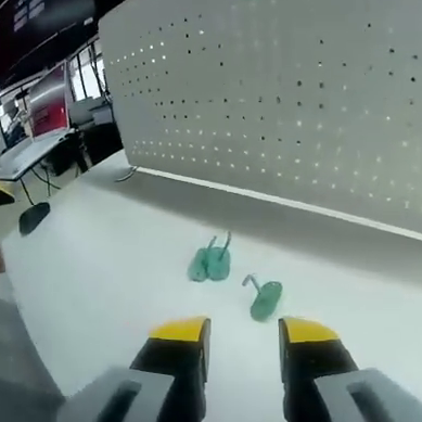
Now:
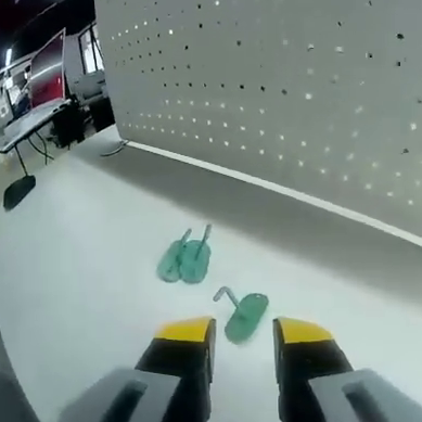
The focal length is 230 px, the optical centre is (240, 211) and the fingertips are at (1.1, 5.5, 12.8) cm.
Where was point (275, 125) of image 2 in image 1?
[272, 147]
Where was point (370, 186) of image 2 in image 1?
[355, 190]
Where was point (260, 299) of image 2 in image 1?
[276, 286]
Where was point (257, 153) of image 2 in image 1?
[259, 172]
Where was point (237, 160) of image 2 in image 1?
[240, 178]
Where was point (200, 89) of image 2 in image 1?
[204, 119]
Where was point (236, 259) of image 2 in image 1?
[253, 260]
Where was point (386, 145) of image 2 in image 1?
[365, 156]
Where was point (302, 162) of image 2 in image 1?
[297, 176]
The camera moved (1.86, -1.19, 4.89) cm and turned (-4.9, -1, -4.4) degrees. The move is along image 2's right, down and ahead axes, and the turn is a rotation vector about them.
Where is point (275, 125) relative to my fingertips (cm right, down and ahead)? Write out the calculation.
Same point in image 1: (272, 147)
Lens distortion: small
Corrected for the turn = (272, 147) rotated by (4.9, 1, 4.4) degrees = (283, 128)
Disparity in x = 283 - 275 = 8 px, too small to triangulate
Estimated depth ≈ 23.4 cm
Right of the camera ≈ 3.7 cm
Down from the camera ≈ -9.3 cm
From the fingertips = (right, down, depth) - fingertips = (3.7, -9.3, 23.4) - (1.1, 5.5, 12.8) = (2.6, -14.8, 10.6) cm
Between the fingers? no
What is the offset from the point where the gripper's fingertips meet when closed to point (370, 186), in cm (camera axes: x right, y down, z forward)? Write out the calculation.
Same point in image 1: (355, 190)
Lens distortion: too large to triangulate
Estimated depth ≈ 21.2 cm
Right of the camera ≈ 13.5 cm
Down from the camera ≈ -2.6 cm
From the fingertips = (right, down, depth) - fingertips = (13.5, -2.6, 21.2) - (1.1, 5.5, 12.8) = (12.4, -8.1, 8.4) cm
Between the fingers? no
